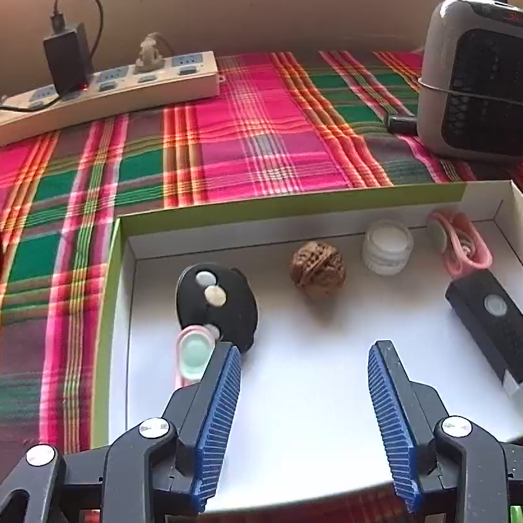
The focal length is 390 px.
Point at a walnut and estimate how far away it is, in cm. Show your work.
Pixel: (318, 265)
Edge pixels: (290, 269), (345, 269)
Size in pixels = 345 − 290 = 55 px
True size ≈ 2.8 cm
Depth = focal length × true size ÷ size in pixels = 390 × 2.8 ÷ 55 = 19.9 cm
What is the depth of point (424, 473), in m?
0.07
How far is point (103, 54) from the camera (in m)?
0.43
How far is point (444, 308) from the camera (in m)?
0.20
